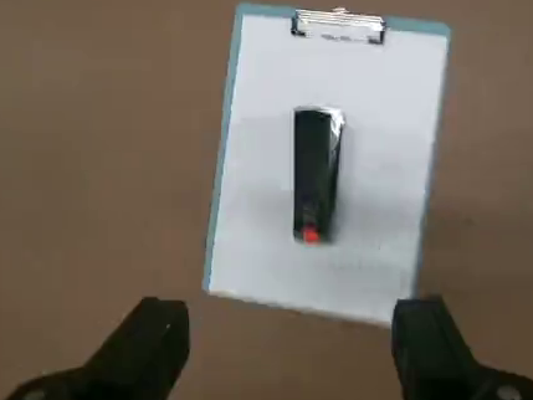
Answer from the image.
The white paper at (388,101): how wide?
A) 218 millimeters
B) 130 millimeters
A
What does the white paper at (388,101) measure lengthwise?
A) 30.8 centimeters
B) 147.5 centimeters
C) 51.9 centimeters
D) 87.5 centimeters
A
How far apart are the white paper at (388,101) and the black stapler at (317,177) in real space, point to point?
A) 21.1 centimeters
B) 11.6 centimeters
B
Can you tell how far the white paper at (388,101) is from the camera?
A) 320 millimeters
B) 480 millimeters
B
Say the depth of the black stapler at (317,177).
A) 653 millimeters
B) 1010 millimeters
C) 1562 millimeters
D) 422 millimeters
D
